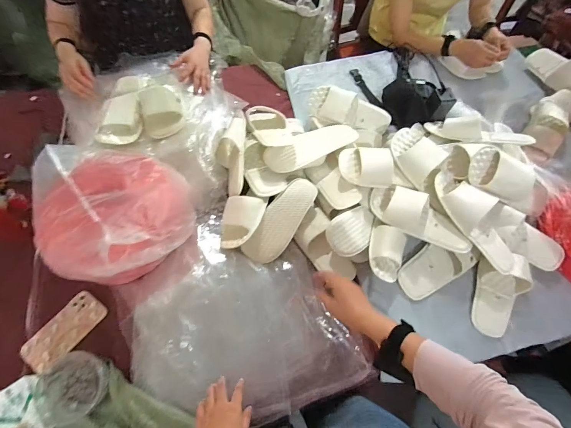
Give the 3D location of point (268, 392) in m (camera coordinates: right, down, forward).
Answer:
(-0.034, 0.352, 0.579)

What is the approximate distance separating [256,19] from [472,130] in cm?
91.3

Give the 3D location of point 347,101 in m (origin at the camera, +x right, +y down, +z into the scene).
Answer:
(0.165, -0.300, 0.782)

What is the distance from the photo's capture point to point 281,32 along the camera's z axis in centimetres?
115.9

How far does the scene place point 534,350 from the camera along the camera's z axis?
109.8 centimetres

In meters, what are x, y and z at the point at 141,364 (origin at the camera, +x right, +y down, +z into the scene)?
(-0.282, 0.294, 0.573)

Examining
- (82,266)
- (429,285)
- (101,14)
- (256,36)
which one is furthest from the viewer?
(256,36)

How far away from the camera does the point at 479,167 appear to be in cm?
68.1

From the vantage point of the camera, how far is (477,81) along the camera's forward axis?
3.128ft

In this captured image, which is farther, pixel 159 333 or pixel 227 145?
pixel 227 145

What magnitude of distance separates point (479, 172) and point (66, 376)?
37.98 inches

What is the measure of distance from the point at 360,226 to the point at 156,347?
1.664 feet

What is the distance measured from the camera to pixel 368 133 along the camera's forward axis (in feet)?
2.58

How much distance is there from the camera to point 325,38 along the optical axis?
1209mm

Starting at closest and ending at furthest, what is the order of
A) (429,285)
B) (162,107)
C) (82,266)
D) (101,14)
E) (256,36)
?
(82,266)
(429,285)
(162,107)
(101,14)
(256,36)

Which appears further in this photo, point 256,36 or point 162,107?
point 256,36

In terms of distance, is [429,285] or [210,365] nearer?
[210,365]

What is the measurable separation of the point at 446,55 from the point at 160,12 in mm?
898

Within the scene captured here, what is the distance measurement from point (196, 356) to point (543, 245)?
825 mm

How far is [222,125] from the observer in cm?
82.9

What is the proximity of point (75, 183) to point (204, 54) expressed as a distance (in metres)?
0.56

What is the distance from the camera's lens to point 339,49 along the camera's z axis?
51.82 inches

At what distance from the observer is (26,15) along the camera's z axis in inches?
54.56
